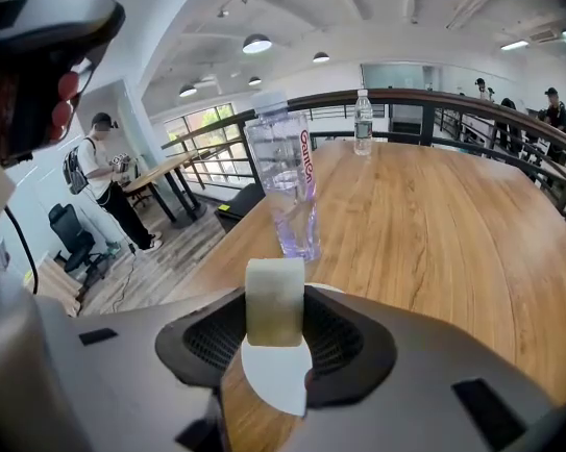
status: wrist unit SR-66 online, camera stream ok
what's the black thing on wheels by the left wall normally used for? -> It's an office chair, used for sitting on.
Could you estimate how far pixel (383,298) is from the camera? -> 18.1 cm.
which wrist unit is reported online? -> SR-66
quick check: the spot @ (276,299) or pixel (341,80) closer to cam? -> The spot @ (276,299) is in front.
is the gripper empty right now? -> No, it's holding a small pale block-shaped object.
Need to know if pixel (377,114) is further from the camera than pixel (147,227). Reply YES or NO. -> YES.
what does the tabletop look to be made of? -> Wood or wood laminate
